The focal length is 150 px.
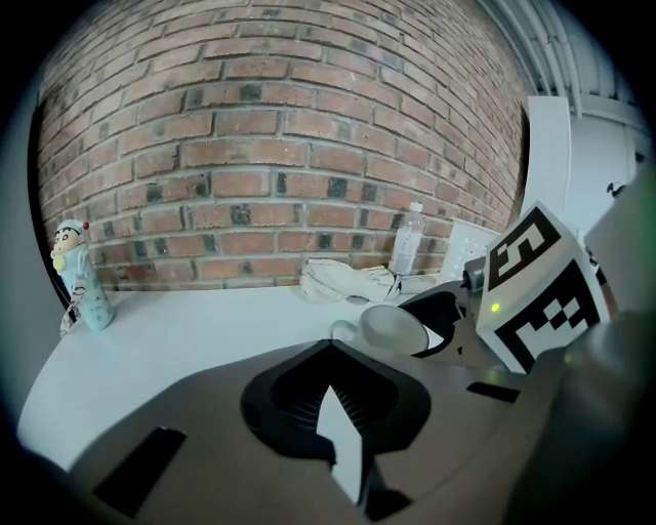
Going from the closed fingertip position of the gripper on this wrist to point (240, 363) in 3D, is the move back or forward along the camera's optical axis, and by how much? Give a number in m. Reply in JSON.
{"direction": "back", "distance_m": 0.044}

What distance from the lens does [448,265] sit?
0.236 metres

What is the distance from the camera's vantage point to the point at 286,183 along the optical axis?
0.268m

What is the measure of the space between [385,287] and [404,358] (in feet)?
0.858

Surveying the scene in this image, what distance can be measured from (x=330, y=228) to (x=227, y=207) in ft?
0.707

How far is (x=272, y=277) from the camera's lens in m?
0.347

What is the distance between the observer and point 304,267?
33.4cm

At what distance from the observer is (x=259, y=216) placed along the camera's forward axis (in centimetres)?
28.1

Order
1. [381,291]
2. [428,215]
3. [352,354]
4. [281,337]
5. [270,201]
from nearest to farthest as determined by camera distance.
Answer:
1. [352,354]
2. [281,337]
3. [270,201]
4. [381,291]
5. [428,215]

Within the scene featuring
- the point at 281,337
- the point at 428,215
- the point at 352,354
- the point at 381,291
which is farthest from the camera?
the point at 428,215

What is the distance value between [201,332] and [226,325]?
1.78 inches

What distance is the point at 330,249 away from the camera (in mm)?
359

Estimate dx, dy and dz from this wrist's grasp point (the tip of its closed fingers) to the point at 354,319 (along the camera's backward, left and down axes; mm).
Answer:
(-178, -42, 53)

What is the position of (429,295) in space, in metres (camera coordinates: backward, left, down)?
(-0.163, -0.120, 0.037)

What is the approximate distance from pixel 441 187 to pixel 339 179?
0.322m

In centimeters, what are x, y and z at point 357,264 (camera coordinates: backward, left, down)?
(-40.0, -7.5, -0.2)

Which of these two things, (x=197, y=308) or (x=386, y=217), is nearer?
(x=197, y=308)

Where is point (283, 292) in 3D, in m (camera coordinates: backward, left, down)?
(-0.339, 0.102, 0.064)

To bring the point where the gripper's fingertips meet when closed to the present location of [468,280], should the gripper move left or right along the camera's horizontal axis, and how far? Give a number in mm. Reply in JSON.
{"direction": "right", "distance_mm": 111}

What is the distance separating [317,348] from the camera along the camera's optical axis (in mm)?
95

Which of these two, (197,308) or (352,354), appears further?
(197,308)

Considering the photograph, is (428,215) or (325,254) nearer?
(325,254)

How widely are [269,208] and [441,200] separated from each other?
47.8 centimetres

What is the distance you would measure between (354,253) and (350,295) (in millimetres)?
108

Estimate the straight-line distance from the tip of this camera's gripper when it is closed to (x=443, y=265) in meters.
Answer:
0.250

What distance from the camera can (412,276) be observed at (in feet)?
1.284

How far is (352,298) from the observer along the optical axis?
343 millimetres
